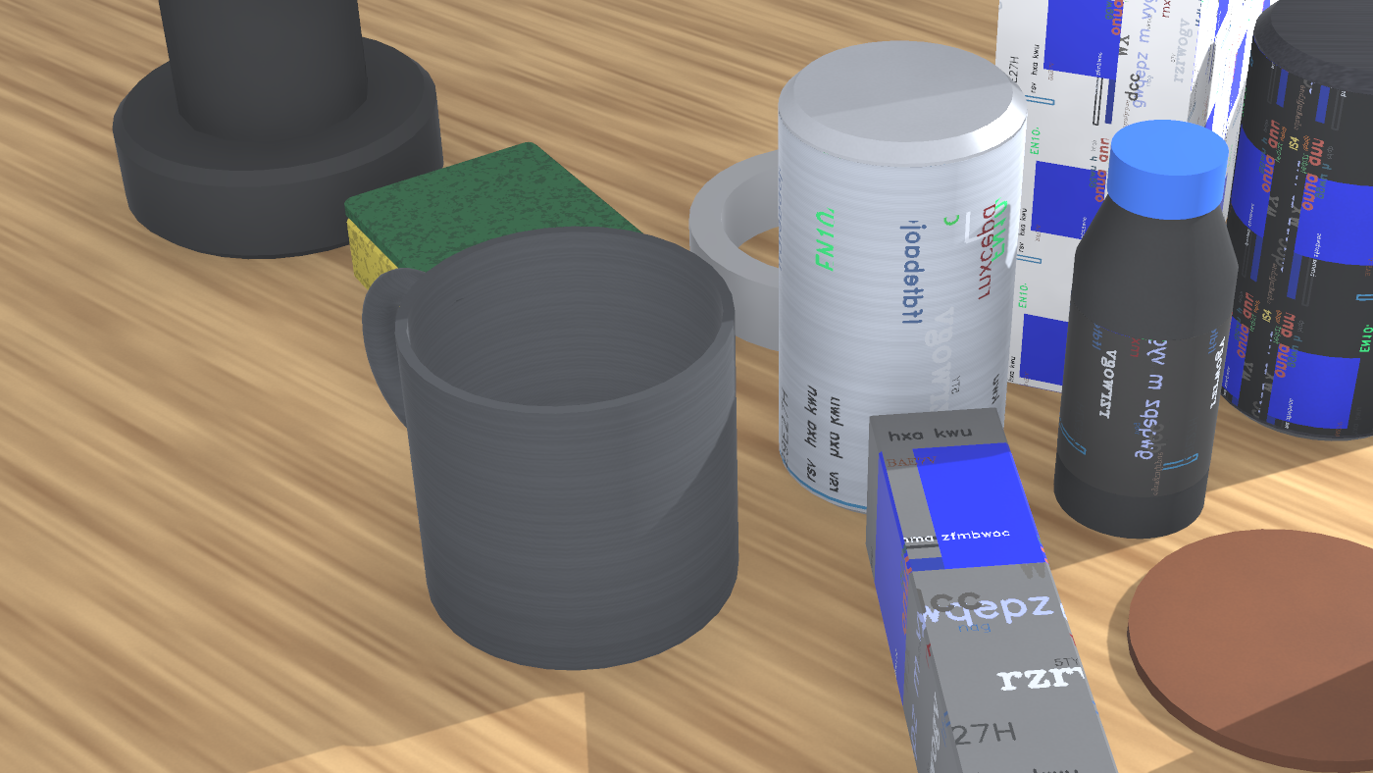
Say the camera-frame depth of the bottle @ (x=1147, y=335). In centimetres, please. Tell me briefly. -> The bottle @ (x=1147, y=335) has a depth from the camera of 56.1cm.
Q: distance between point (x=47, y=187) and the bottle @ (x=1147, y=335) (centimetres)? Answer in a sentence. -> Measured in 3D, the distance from point (x=47, y=187) to the bottle @ (x=1147, y=335) is 42.3cm.
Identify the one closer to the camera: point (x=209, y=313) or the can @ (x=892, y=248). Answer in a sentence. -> Looking at point (x=209, y=313) and the can @ (x=892, y=248), the camera sits closer to the can @ (x=892, y=248).
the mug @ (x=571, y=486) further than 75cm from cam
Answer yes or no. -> no
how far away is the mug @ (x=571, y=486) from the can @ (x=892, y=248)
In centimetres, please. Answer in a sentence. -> The distance of the can @ (x=892, y=248) from the mug @ (x=571, y=486) is about 10.6cm.
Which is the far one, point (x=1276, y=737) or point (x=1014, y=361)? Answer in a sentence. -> Comparing point (x=1276, y=737) with point (x=1014, y=361), the object at greater depth is point (x=1014, y=361).
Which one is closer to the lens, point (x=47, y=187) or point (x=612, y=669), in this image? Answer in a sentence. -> In this photo, of point (x=47, y=187) and point (x=612, y=669), the one closer to the camera is point (x=612, y=669).
